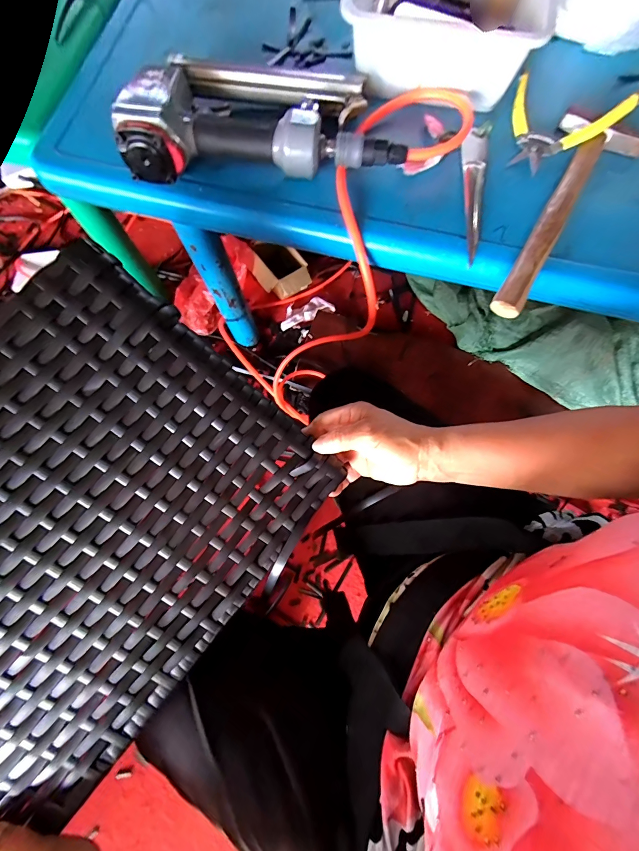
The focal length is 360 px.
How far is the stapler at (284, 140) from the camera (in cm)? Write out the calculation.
Opposite edges: (120, 157), (406, 146)
True size ≈ 30.0 cm
Apparent size = sqrt((406 - 120)^2 + (157 - 146)^2) = 286 px
Depth = focal length * true size / apparent size = 360 * 30.0 / 286 = 37.8 cm
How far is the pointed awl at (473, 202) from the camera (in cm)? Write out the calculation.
Opposite edges: (476, 127), (469, 264)
True size ≈ 14.6 cm
Apparent size = sqrt((476 - 469)^2 + (264 - 127)^2) = 137 px
Depth = focal length * true size / apparent size = 360 * 14.6 / 137 = 38.4 cm
